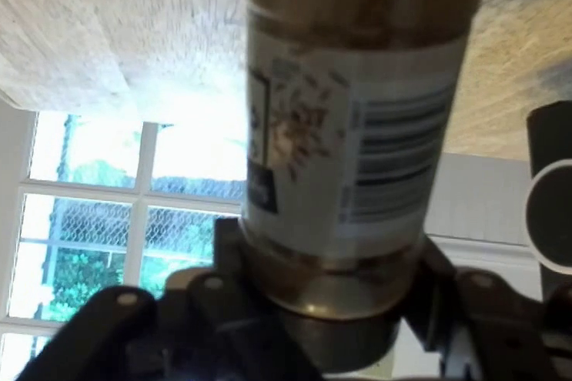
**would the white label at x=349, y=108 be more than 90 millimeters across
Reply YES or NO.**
NO

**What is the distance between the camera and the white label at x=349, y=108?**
about 0.100 meters

